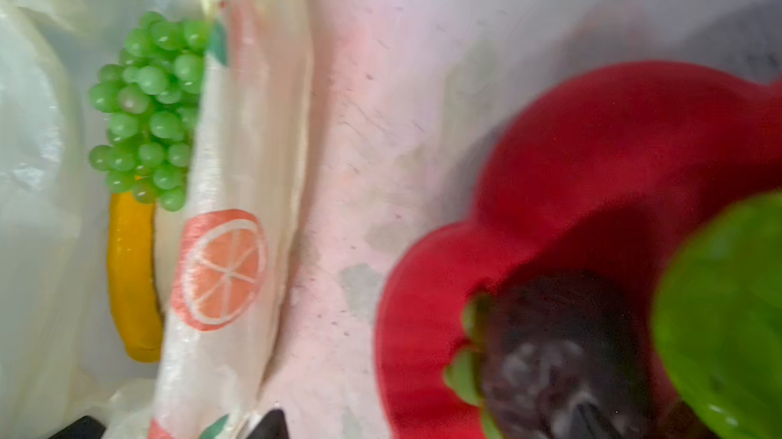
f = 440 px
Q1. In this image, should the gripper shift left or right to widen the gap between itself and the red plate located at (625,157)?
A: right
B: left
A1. B

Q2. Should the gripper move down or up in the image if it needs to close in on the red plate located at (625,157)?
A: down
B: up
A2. B

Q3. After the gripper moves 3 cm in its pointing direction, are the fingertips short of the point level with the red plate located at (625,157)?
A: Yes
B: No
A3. A

